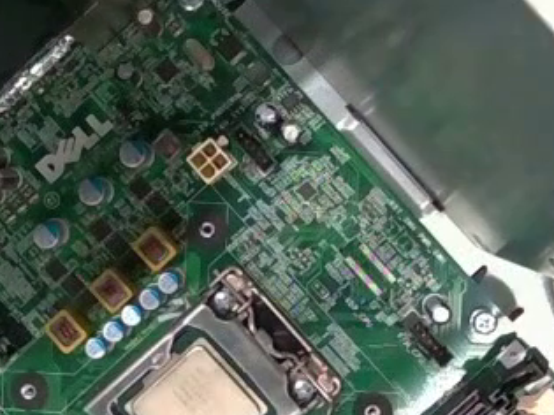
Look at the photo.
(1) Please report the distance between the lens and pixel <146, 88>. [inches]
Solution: 8.3
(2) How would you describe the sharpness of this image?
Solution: Slightly soft and blurry
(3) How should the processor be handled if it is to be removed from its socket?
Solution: Release the retention mechanism first, then lift the processor straight up by its edges without touching the contacts.
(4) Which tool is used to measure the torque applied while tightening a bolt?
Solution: A torque wrench
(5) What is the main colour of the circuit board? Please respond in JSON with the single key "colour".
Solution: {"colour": "green"}
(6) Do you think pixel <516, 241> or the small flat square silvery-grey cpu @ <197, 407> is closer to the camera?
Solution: pixel <516, 241>
